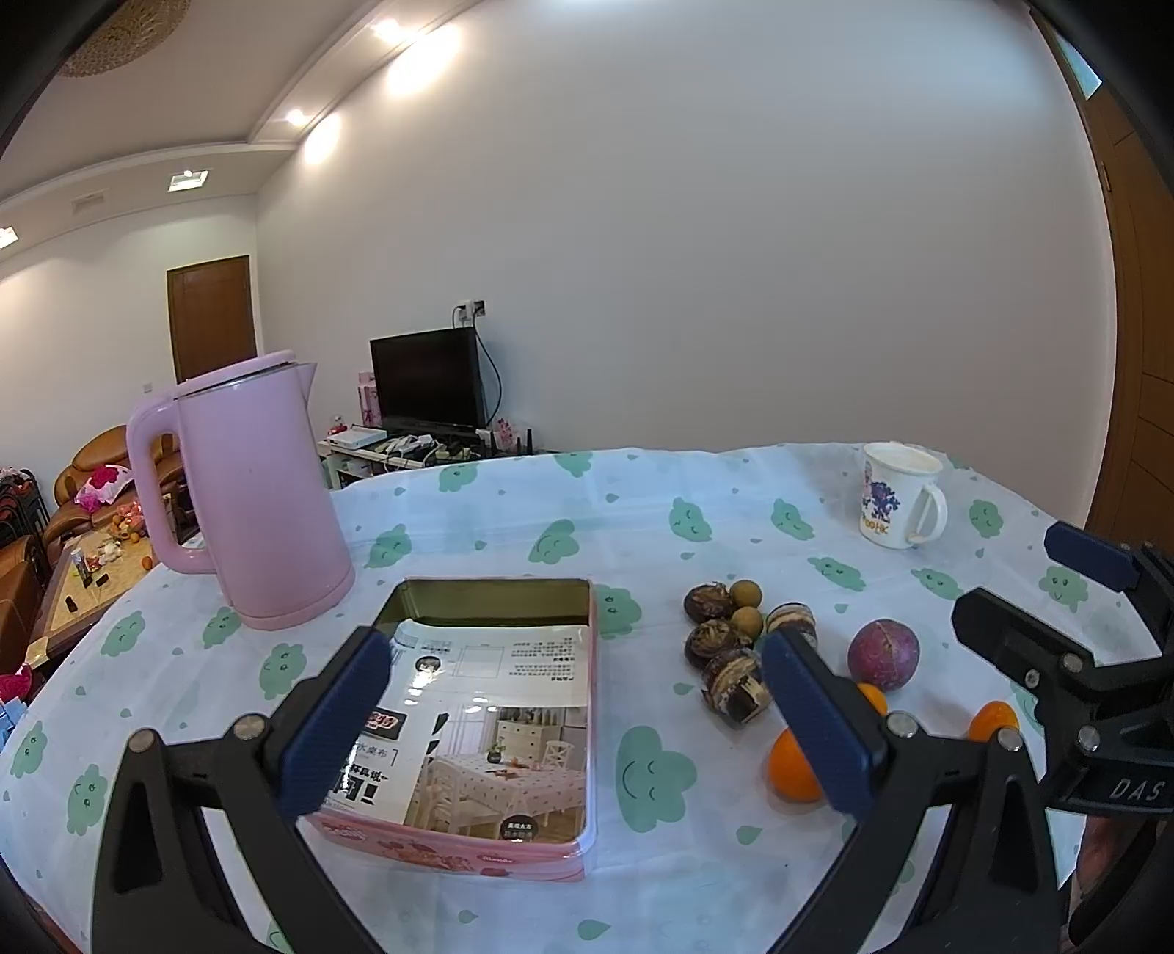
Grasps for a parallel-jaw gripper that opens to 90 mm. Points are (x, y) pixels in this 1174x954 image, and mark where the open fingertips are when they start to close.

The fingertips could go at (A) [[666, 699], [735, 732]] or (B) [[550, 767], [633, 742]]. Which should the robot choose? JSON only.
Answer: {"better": "B", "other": "misses"}

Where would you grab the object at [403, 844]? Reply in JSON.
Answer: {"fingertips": [[541, 771], [649, 842]]}

